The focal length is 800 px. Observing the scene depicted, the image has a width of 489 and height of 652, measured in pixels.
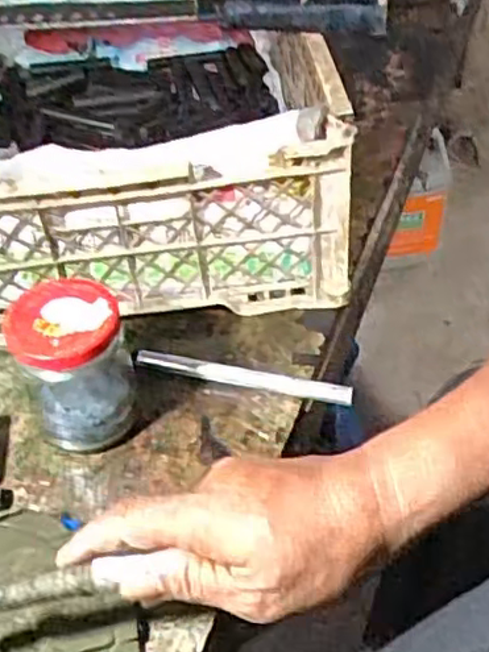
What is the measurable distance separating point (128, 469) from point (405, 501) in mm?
203

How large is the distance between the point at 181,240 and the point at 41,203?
95mm

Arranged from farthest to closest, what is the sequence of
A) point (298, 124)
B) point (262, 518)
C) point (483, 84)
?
1. point (483, 84)
2. point (298, 124)
3. point (262, 518)

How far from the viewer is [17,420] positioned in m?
0.523

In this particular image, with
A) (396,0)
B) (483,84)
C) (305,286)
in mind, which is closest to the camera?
(305,286)

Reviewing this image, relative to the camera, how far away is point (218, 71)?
80.1 cm

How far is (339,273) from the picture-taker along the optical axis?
1.858ft

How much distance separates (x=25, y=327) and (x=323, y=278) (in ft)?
0.715

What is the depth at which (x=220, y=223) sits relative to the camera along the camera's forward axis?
1.753ft

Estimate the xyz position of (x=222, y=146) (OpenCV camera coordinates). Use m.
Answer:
(-0.014, -0.113, 0.506)

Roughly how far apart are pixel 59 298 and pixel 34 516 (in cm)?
12.7

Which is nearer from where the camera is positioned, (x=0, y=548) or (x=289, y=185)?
(x=0, y=548)

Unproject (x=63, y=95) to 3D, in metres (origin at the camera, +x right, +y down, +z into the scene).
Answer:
(-0.176, -0.225, 0.792)

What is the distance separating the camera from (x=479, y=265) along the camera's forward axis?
4.535 feet

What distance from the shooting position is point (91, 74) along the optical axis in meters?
0.800

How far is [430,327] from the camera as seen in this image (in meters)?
1.289

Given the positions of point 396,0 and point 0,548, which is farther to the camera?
point 396,0

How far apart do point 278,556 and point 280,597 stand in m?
0.019

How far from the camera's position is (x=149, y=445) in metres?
0.502

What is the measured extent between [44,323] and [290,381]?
0.534 feet

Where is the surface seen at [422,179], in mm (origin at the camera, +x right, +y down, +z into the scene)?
(286, -234, 1278)

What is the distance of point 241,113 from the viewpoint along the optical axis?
0.752 metres
